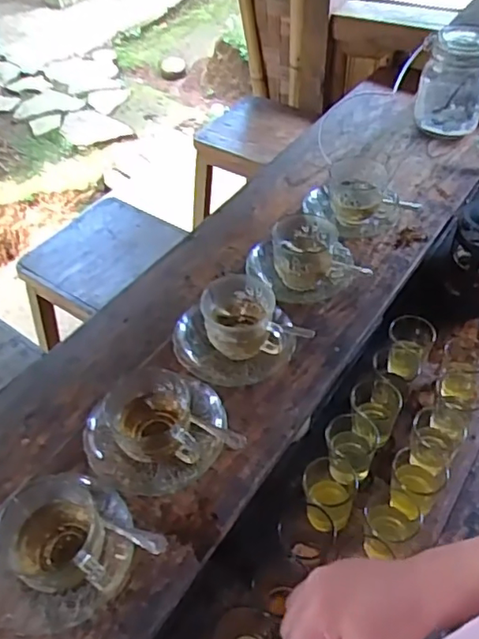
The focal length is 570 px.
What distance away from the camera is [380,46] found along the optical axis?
4.454 feet

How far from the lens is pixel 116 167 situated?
2.571 meters

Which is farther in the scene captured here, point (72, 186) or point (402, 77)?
point (72, 186)

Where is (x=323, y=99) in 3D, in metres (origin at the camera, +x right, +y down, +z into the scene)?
(0.225, -0.591, 1.516)

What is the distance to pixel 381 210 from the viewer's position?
784mm

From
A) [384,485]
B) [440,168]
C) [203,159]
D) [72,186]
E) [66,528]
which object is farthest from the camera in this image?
[72,186]

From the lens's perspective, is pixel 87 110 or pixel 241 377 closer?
pixel 241 377

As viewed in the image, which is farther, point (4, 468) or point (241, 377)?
point (4, 468)

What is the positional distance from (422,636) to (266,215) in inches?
30.44

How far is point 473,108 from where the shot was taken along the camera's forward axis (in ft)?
3.018

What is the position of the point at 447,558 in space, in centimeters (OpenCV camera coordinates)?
(16.6, 19.2, 45.3)

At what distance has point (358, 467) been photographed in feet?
2.130

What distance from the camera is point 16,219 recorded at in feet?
8.032

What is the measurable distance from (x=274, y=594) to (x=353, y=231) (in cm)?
46.4

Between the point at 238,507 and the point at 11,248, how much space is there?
88.71 inches

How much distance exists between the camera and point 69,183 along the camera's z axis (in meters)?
2.519

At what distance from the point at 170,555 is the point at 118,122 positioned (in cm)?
248.8

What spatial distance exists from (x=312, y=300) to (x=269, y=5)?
3.512 feet

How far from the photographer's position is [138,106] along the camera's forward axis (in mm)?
2767

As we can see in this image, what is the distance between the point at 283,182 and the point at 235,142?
14.04 inches

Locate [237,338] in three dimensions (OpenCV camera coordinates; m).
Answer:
(-0.003, 0.020, 0.603)

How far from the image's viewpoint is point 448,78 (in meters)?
0.895

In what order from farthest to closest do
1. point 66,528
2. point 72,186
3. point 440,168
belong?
point 72,186 > point 440,168 > point 66,528
